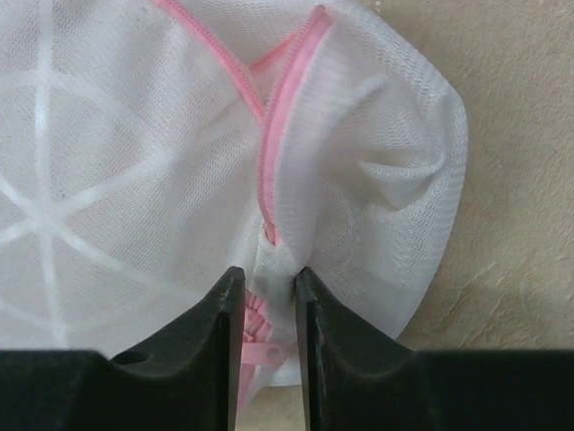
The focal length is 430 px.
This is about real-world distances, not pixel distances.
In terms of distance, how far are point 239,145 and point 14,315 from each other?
0.107 meters

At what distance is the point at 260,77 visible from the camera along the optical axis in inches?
5.35

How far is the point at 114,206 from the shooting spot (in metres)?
0.137

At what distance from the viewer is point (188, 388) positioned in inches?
2.35

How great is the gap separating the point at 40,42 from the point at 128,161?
4.4 centimetres

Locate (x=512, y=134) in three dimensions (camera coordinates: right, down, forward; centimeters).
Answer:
(7.2, -2.6, 14.0)

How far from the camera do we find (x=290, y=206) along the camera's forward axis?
12.5 cm

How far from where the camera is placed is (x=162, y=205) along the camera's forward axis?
13.7 centimetres

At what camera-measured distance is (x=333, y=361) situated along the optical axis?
0.233 ft

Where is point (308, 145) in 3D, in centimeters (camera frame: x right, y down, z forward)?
(0.6, -1.9, 12.0)

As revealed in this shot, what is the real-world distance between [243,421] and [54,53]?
0.169 metres

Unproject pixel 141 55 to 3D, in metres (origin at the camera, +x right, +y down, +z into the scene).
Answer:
(-0.043, -0.047, 0.128)

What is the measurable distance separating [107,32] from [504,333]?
158 mm

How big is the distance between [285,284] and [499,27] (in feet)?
0.346

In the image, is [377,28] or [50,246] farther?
[50,246]

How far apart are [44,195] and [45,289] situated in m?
0.034

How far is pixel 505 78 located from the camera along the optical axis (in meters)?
0.140

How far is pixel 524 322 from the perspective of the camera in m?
0.142

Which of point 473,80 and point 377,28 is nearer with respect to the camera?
point 377,28

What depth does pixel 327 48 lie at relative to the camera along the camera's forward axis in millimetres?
114
